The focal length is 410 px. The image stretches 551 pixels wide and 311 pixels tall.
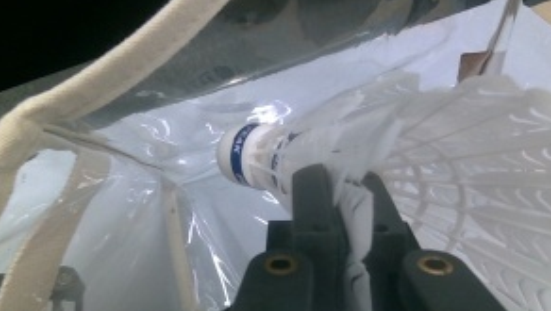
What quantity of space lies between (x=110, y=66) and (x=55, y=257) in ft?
0.272

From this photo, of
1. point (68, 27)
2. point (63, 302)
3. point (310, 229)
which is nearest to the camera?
point (310, 229)

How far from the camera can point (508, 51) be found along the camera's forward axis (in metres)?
0.340

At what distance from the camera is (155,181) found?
29.8 cm

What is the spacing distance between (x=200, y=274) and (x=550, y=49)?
0.332m

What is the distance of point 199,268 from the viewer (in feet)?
0.824

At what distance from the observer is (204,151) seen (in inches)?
12.14

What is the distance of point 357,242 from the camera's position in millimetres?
81

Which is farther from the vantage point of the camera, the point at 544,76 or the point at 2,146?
the point at 544,76

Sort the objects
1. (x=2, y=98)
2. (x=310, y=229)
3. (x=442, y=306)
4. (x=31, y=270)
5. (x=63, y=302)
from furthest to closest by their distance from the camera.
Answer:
(x=2, y=98), (x=63, y=302), (x=31, y=270), (x=310, y=229), (x=442, y=306)

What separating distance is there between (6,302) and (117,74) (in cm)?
8.4

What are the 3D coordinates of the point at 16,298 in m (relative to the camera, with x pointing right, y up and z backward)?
(-0.080, -0.044, -0.127)

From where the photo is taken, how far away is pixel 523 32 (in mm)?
352

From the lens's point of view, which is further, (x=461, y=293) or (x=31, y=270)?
(x=31, y=270)

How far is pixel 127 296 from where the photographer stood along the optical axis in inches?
9.97

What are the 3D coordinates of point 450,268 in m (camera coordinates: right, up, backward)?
(0.030, -0.019, -0.067)

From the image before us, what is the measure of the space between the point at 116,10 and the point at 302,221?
4.316 ft

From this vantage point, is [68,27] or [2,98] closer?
[68,27]

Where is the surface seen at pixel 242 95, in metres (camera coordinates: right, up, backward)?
(-0.027, 0.049, -0.342)

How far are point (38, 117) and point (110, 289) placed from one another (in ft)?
0.662

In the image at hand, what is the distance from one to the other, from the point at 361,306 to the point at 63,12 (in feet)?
4.346

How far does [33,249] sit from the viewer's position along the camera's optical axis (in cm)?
12.8

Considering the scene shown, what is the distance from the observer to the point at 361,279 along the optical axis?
77 millimetres
